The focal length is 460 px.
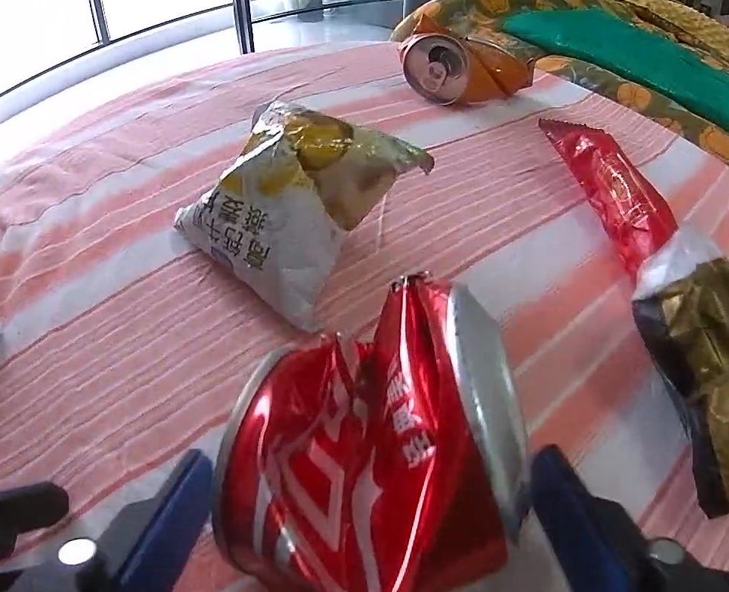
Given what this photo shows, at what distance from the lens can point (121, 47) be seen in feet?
7.379

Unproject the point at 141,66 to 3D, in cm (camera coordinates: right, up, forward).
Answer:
(-123.5, 131.3, 213.2)

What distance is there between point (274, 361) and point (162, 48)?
3057 millimetres

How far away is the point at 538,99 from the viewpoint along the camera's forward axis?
313 mm

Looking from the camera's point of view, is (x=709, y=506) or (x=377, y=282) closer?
(x=709, y=506)

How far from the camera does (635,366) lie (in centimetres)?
14.7

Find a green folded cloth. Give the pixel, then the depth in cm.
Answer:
(654, 61), 40.8 cm

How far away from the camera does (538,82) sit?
0.343 m

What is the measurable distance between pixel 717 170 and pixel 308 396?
0.342 meters

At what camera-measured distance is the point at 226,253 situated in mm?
158

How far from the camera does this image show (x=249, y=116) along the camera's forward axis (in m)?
0.291

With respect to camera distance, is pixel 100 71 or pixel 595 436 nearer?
pixel 595 436

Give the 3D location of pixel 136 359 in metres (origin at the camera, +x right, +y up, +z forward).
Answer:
(-0.082, -0.021, 0.151)

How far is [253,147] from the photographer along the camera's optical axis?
0.161m

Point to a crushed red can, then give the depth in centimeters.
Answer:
(361, 480), 8.0 centimeters

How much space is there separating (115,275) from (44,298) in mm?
38

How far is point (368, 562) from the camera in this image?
66 millimetres

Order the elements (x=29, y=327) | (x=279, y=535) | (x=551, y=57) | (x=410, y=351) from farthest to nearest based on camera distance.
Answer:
(x=551, y=57), (x=29, y=327), (x=410, y=351), (x=279, y=535)

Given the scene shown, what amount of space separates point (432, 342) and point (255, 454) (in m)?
0.040
